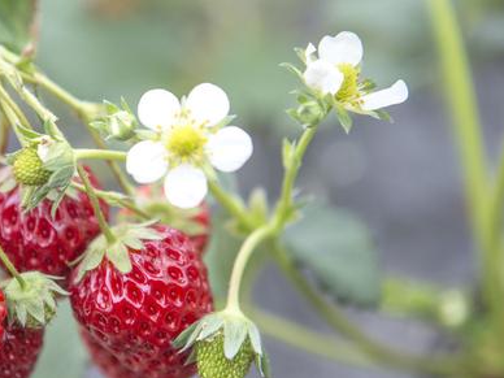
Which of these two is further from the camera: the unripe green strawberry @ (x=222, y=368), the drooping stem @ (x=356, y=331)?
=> the drooping stem
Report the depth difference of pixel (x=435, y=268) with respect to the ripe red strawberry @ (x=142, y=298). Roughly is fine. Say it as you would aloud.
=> twenty-three centimetres
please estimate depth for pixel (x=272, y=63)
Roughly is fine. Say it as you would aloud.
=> sixty-two centimetres
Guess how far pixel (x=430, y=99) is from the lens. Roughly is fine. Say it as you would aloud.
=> sixty-one centimetres
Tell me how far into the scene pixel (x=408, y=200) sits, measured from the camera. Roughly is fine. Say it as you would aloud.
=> fifty-eight centimetres
